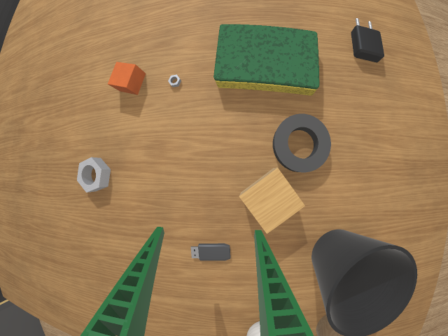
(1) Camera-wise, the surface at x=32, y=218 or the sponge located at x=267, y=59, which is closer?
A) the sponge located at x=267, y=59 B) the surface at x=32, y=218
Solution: A
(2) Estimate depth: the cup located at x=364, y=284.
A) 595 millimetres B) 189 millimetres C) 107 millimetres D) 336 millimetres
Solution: B
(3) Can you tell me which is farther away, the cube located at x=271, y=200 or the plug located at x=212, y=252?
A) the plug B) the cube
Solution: A
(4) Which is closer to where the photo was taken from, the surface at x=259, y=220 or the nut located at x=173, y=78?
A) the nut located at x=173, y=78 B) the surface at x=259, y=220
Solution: B
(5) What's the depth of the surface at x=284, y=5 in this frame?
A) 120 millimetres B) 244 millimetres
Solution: B
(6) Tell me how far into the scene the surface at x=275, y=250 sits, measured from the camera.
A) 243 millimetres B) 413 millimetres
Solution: A
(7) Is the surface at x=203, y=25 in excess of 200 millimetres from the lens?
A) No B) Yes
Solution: B
